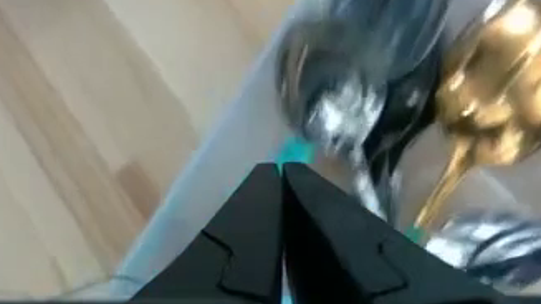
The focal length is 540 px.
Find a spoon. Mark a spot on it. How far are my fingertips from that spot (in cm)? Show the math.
Where the fingertips would meet: pixel (291, 193), depth ≈ 10.9 cm
Spoon: pixel (512, 80), depth ≈ 16.3 cm
Ahead = object depth - fingertip depth = 16.3 - 10.9 = 5.4 cm
Right of the fingertips ≈ 7.2 cm
Down from the fingertips ≈ -2.5 cm
Distance = sqrt(ahead^2 + right^2 + down^2) = sqrt(5.4^2 + 7.2^2 + (-2.5)^2) = 9.3 cm
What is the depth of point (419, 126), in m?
0.173
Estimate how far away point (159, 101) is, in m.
0.246
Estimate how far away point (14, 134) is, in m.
0.252
